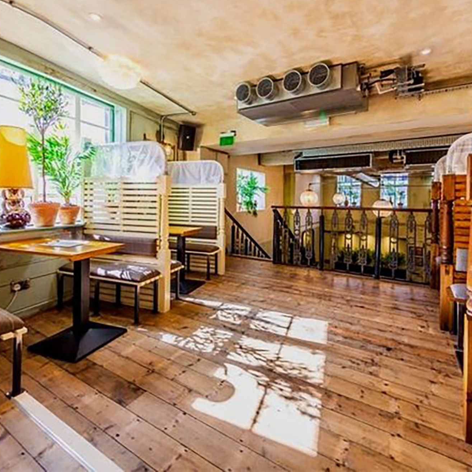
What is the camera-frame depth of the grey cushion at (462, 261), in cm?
261.3
